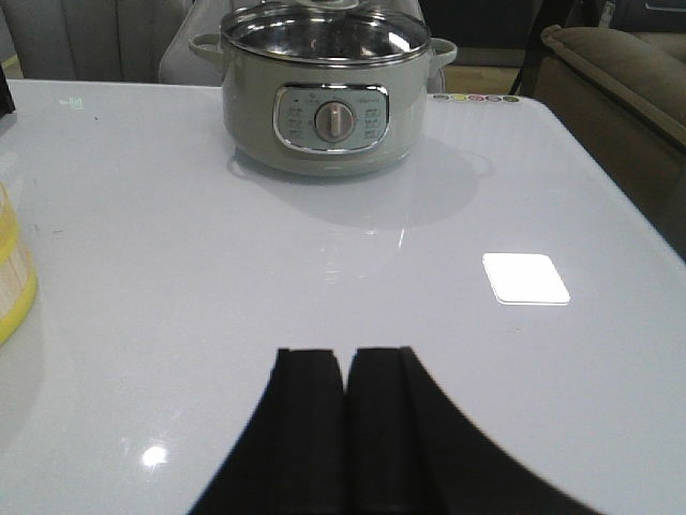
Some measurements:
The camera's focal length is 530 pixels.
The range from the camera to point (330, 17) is 62.4 cm.
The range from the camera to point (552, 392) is 37.9 cm.
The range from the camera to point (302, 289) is 45.3 cm.
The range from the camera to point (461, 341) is 41.1 cm.
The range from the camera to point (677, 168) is 106.7 cm.
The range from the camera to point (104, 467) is 32.0 cm.
